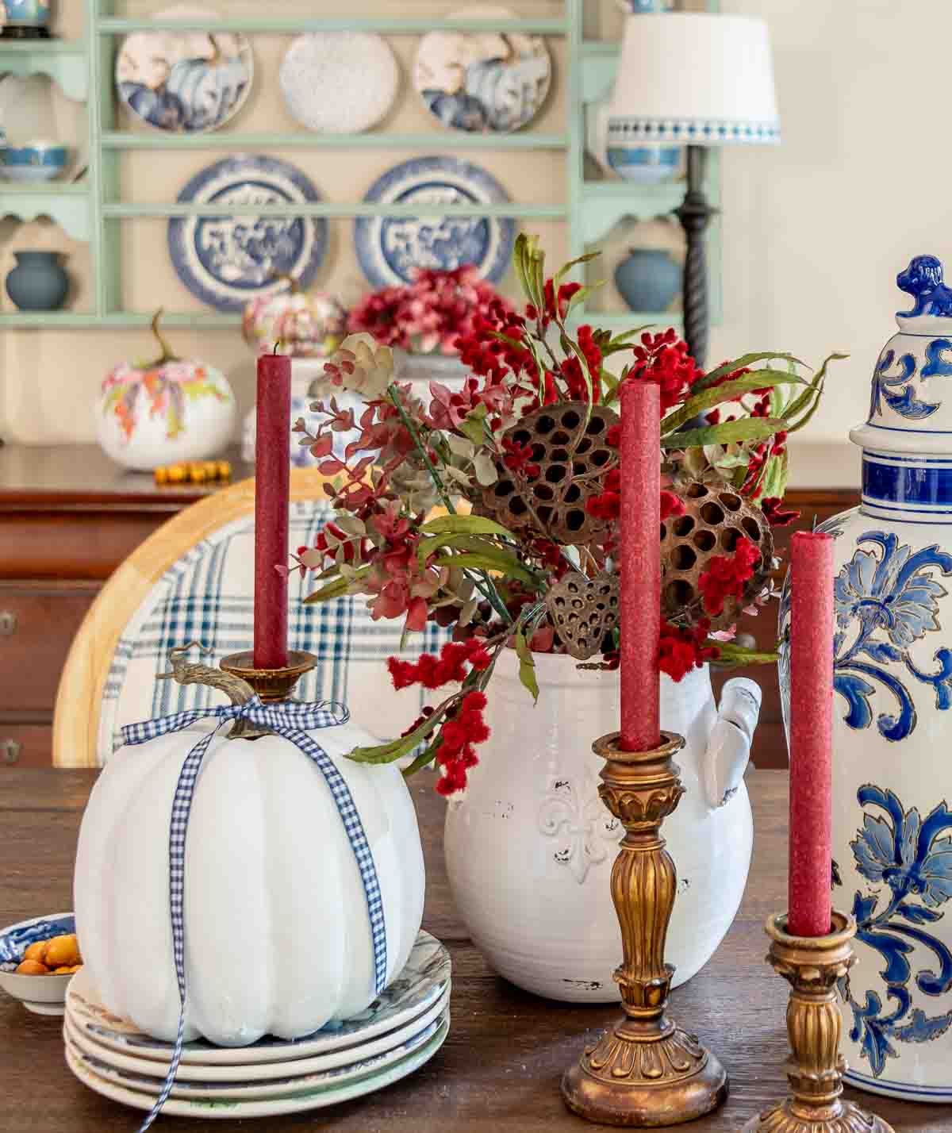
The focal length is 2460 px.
| camera range gap the floral arrangement at (x=544, y=499) over the red taper candle at (x=811, y=732) | 0.3 meters |
| farther from camera (the table lamp at (x=693, y=111) vs the white plate at (x=251, y=1087)) | The table lamp |
| the spot at (x=489, y=485) depth (from camera) | 1.6 meters |
| farther target (the spot at (x=508, y=23), the spot at (x=504, y=467)) | The spot at (x=508, y=23) |
| depth to the spot at (x=417, y=252) | 4.8 meters |
| true distance the red taper candle at (x=811, y=732) to the table lamp at (x=693, y=111) | 2.9 meters |
